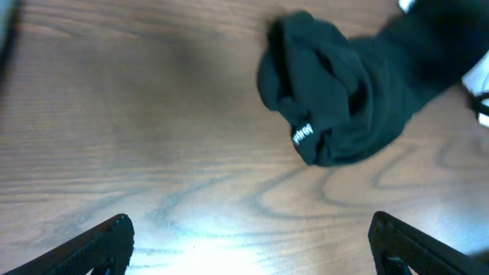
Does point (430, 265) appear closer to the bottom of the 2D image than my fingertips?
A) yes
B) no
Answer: A
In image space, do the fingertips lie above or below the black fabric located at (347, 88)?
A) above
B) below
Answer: B
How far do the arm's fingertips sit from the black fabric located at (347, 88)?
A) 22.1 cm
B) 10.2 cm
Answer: A
